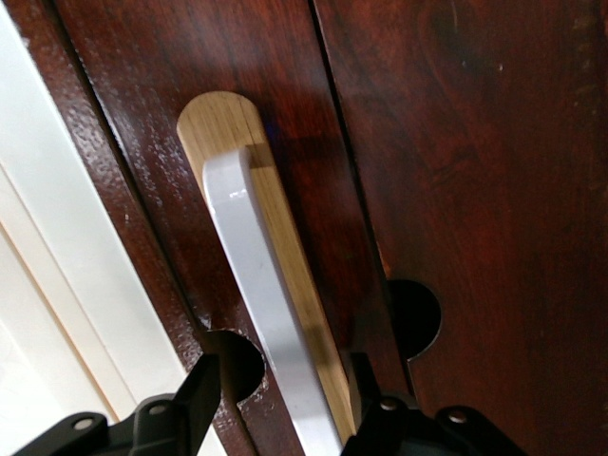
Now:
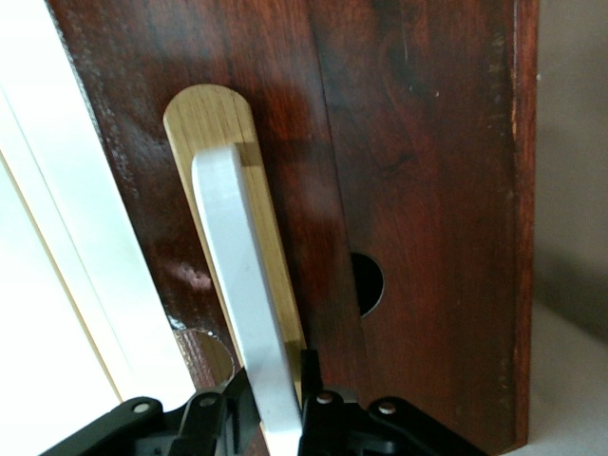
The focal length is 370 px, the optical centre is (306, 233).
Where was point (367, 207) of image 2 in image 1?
[415, 222]
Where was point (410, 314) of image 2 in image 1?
[479, 351]
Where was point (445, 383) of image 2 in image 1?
[528, 433]
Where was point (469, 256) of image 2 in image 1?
[554, 274]
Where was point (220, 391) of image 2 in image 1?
on the gripper
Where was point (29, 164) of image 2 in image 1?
[9, 200]
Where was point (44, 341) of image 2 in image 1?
[47, 398]
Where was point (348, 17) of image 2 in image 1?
out of view
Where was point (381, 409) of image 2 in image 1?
on the gripper
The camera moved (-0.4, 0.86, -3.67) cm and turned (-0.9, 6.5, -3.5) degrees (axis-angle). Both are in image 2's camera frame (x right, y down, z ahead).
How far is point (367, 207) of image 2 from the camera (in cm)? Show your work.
Match in image 1: (415, 222)
Lens distortion: small
Without the rotation = (415, 222) rotated by (0.9, -6.5, 3.5) degrees = (371, 222)
Disparity in y = 222 − 207 = 15 px
Pixels from centre = 222 − 233 = -11 px
Depth = (focal length × move down − pixels from centre × move ahead) / disparity = (370 × 0.86 − (-11) × (-3.67)) / 15 = (318.2 − 40.37) / 15 = 277.83 / 15 = 18.5 cm
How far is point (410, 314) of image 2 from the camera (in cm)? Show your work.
Match in image 1: (479, 351)
Lens distortion: small
Without the rotation = (479, 351) rotated by (0.9, -6.5, 3.5) degrees = (423, 348)
Disparity in y = 348 − 314 = 34 px
Pixels from centre = 348 − 233 = 115 px
Depth = (focal length × move down − pixels from centre × move ahead) / disparity = (370 × 0.86 − 115 × (-3.67)) / 34 = (318.2 − (-422.05)) / 34 = 740.25 / 34 = 21.8 cm
